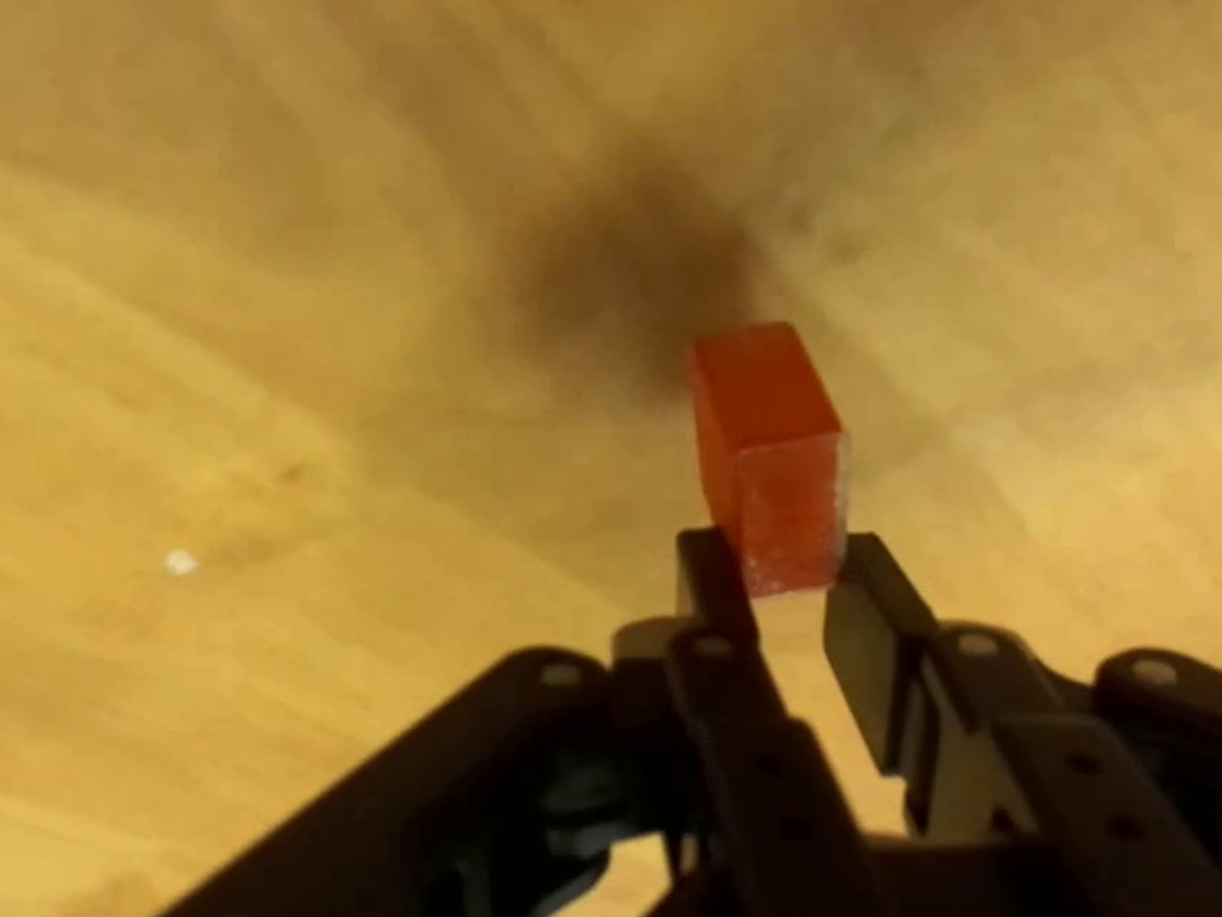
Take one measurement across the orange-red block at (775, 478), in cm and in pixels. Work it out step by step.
Actual size ≈ 4.1 cm
Opposite edges: (755, 324), (791, 591)
Size in pixels = √((791 - 755)² + (591 - 324)²) = 269 px
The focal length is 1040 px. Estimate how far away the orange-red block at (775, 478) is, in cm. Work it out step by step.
Distance = focal length · actual size / size in pixels = 1040 · 4.1 / 269 = 15.9 cm
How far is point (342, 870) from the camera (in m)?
0.088
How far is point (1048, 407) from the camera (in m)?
0.198
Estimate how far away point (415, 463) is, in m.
0.194
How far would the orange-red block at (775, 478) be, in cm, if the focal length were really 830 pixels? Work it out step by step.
Distance = focal length · actual size / size in pixels = 830 · 4.1 / 269 = 12.7 cm
